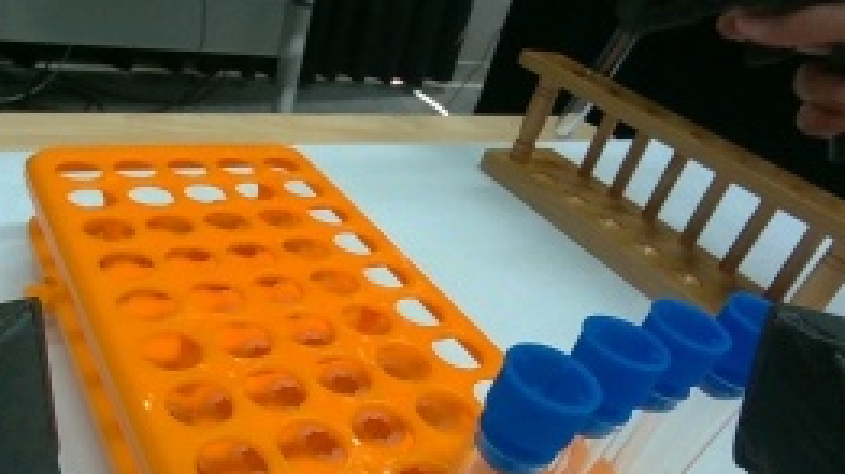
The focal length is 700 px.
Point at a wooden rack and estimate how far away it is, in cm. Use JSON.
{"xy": [653, 253], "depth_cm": 41.5}
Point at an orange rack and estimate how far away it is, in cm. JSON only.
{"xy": [285, 362], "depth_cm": 20.7}
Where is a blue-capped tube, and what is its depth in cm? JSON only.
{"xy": [543, 391], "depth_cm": 11.7}
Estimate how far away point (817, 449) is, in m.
0.075
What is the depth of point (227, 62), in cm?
231.0
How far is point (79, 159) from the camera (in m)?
0.283
